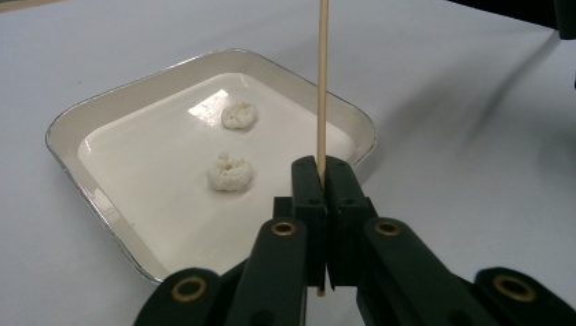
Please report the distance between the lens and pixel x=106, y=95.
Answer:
19.1 cm
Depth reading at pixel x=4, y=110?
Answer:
20.3 cm
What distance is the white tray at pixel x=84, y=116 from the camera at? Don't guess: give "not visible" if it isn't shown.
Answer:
18.4 cm
